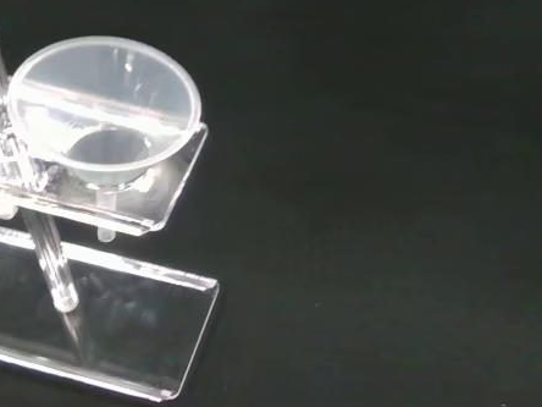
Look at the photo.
A string stretched from the spot at (342, 113) to the spot at (12, 396) would measure 362mm.
The depth of the funnel at (104, 126) is 401mm.
The z-distance from the camera to the spot at (12, 396) is 491mm.
The nearer to the camera, of the spot at (469, 378) and the spot at (342, 113), is the spot at (469, 378).
The spot at (537, 102) sits 690mm from the camera.
The scene depth at the spot at (399, 273) is 563mm.
